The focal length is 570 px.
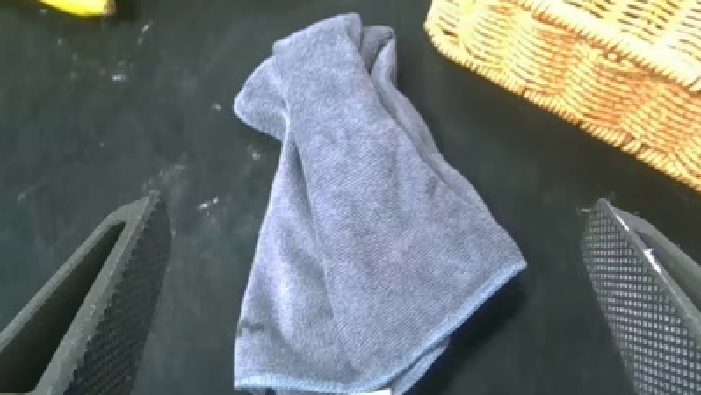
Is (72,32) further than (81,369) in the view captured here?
Yes

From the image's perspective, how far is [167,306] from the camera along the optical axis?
0.280 meters

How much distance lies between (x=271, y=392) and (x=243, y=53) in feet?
0.625

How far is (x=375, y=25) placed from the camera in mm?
332

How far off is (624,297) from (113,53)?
1.059 ft

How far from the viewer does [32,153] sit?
1.056 ft

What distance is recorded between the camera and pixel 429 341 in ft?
0.775

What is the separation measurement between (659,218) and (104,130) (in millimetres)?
294

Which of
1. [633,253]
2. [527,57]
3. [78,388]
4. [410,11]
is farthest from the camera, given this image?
[410,11]

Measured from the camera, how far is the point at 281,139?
30.4 cm

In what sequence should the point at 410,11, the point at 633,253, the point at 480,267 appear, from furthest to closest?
1. the point at 410,11
2. the point at 480,267
3. the point at 633,253

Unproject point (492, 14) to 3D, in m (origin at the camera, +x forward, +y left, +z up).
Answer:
(0.272, -0.065, 0.084)

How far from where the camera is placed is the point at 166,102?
1.070ft

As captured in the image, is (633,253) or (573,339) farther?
(573,339)

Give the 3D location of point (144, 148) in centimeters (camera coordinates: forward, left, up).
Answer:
(31.6, 11.4, 2.7)

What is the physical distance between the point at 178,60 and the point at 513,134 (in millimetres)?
194

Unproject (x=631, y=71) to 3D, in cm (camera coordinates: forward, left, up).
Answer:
(24.1, -11.5, 5.1)

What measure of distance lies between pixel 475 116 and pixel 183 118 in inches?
6.27

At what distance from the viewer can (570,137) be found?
29.4 cm

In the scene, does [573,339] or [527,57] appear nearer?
[573,339]

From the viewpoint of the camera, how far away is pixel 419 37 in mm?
326

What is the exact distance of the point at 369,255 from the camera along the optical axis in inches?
9.86

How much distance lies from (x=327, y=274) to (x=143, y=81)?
0.564 feet
